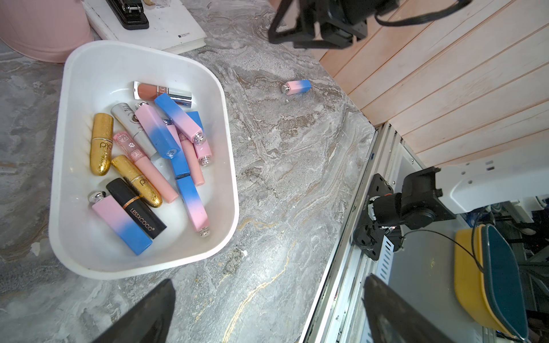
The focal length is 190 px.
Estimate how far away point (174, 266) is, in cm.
19.0
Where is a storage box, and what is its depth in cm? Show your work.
Location: (105, 65)
Edges: (139, 274), (155, 50)
Apparent size = √((155 - 139)² + (274 - 50)²) = 225 px
Physical size ≈ 24.4 cm
Distance from the camera = focal length · physical size / apparent size = 190 · 24.4 / 225 = 20.6 cm
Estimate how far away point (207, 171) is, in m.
0.293
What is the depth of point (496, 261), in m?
0.532
